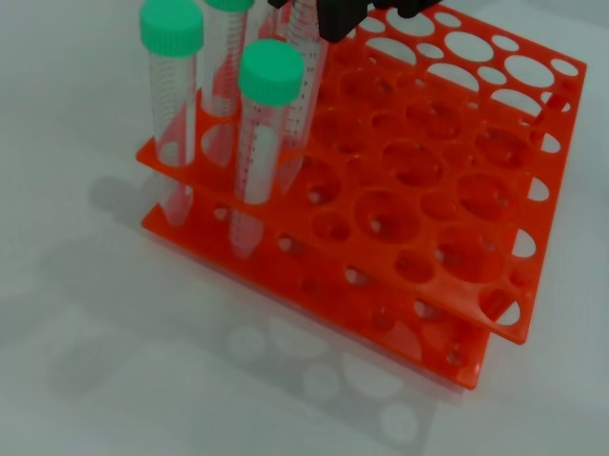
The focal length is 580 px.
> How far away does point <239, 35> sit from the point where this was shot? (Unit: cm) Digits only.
22.7
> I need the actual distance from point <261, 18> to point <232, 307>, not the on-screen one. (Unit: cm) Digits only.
12.7
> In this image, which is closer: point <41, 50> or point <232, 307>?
point <232, 307>
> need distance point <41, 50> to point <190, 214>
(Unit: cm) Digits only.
14.8
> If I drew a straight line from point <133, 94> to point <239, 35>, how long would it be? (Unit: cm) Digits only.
12.4
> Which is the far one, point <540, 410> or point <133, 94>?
point <133, 94>
